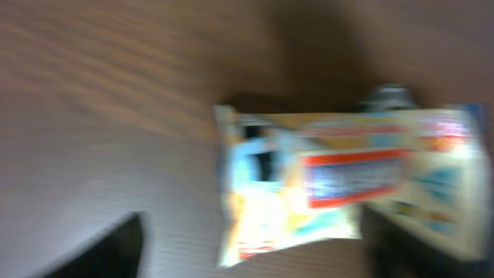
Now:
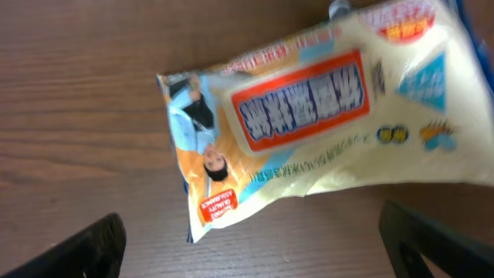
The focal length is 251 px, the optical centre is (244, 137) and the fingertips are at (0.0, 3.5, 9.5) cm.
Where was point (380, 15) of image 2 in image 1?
[426, 124]
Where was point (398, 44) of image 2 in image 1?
[431, 150]
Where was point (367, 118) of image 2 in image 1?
[393, 195]
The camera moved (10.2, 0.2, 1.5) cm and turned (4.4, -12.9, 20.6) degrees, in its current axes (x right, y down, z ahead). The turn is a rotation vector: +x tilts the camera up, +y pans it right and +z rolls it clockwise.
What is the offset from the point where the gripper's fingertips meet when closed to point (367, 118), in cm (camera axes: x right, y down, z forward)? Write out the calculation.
Same point in image 1: (393, 195)
Lens distortion: small
With the camera's turn undone = (393, 195) rotated by (-4.4, 12.9, -20.6) degrees = (503, 149)
Shift in x = 503 - 367 = 136 px
Pixels from centre = 503 - 244 = 259 px
Depth = (focal length * move right - pixels from centre * move ahead) / shift = (251 * 10.2 - 259 * 1.5) / 136 = (2560.2 - 388.5) / 136 = 2171.7 / 136 = 16.0 cm
Right of the camera = (x - centre x) * depth / focal length = (367 - 244) * 16.0 / 251 = 7.8 cm
Down from the camera = (y - centre y) * depth / focal length = (118 - 137) * 16.0 / 251 = -1.2 cm
Offset = (right, down, depth) - fingertips = (7.8, -1.2, 16.0) - (0.0, 3.5, 9.5) = (7.8, -4.7, 6.5) cm
Between the fingers? no
